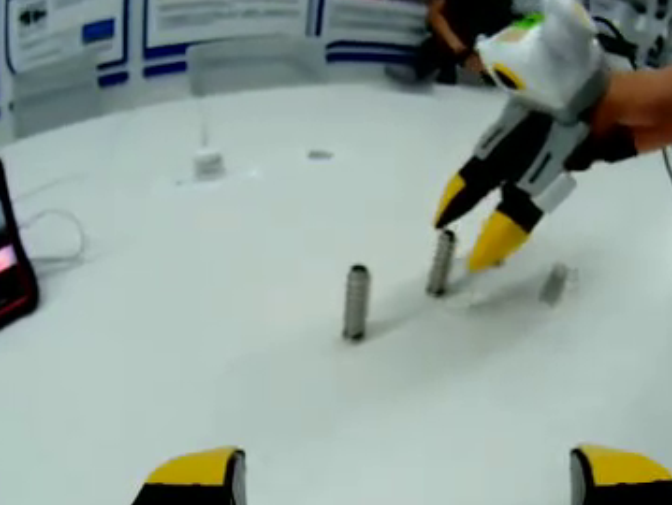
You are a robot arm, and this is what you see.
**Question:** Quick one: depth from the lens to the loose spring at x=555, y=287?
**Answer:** 31.4 centimetres

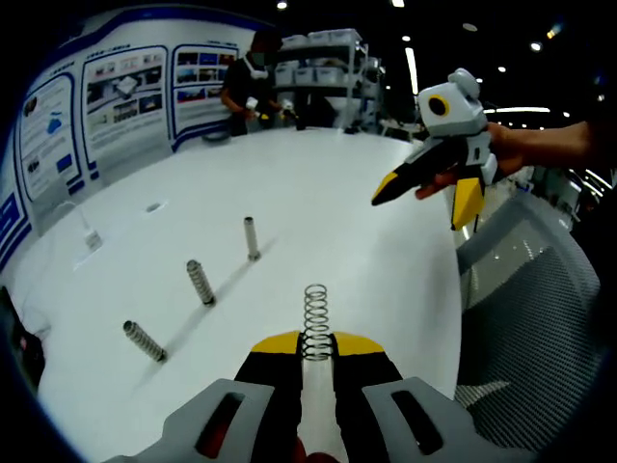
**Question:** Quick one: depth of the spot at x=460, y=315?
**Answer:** 18.3 centimetres

